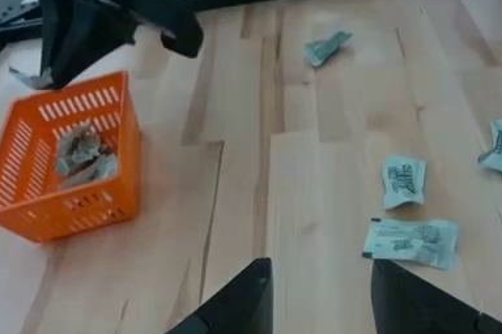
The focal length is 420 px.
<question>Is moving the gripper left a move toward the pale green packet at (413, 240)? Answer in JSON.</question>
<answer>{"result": false}</answer>
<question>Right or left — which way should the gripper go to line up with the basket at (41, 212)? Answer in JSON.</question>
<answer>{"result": "left"}</answer>
